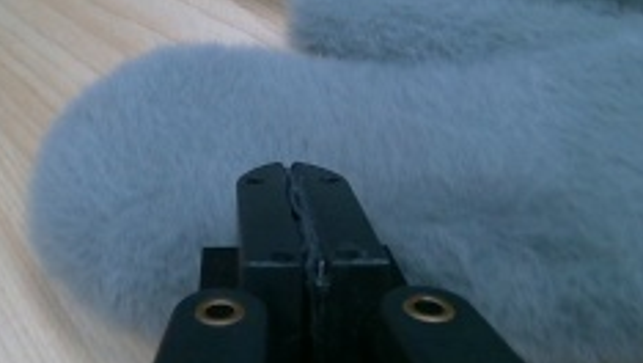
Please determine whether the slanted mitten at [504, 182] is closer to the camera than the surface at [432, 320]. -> Nope.
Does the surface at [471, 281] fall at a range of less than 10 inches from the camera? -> Yep.
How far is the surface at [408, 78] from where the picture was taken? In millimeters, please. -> 168 millimeters.
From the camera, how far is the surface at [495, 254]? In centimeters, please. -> 12.8 centimeters.
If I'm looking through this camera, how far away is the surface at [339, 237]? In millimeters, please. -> 83 millimeters.
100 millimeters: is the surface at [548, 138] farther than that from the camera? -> Yep.
